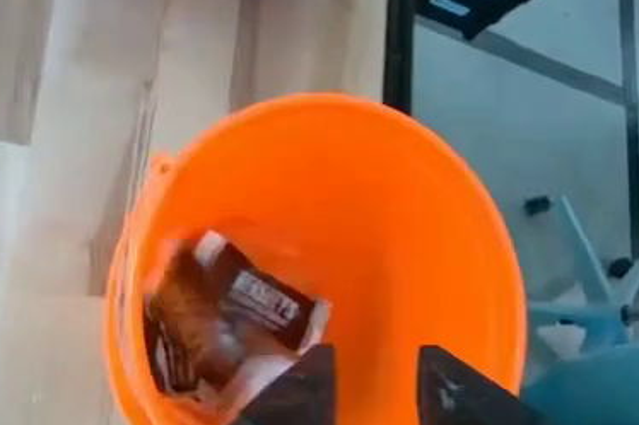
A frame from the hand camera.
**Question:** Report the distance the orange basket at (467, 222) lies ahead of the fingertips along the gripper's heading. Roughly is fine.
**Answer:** 11 cm

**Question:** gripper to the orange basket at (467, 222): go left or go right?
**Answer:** Right

